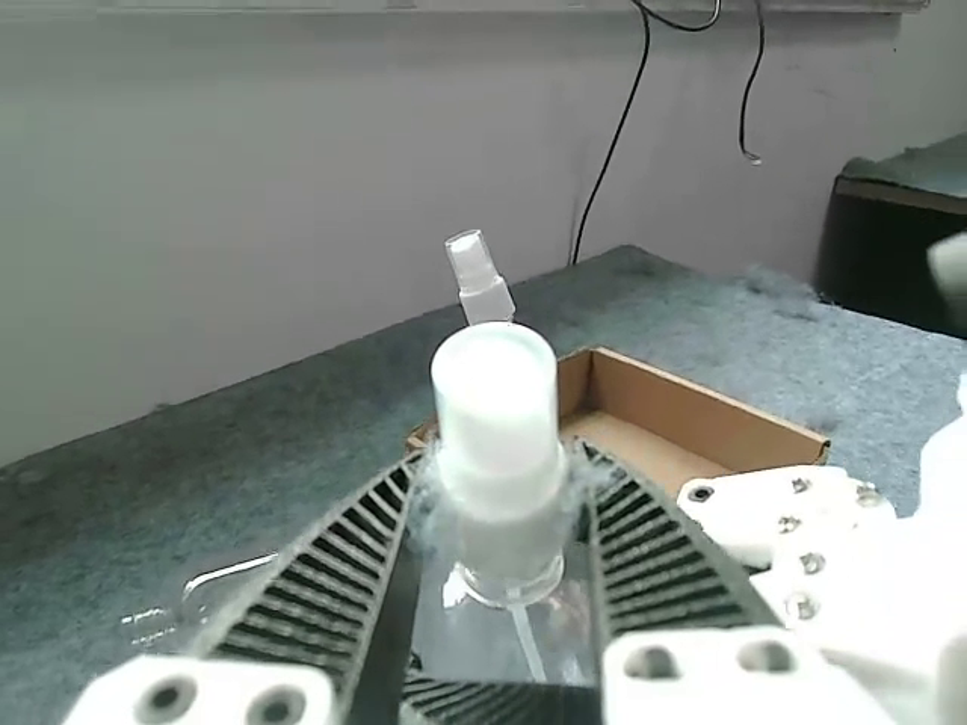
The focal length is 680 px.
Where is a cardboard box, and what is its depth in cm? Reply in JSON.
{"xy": [670, 426], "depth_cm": 42.4}
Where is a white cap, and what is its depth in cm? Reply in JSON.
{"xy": [485, 298], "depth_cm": 32.4}
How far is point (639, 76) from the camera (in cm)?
69.8
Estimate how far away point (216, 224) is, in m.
0.460
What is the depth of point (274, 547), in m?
0.350
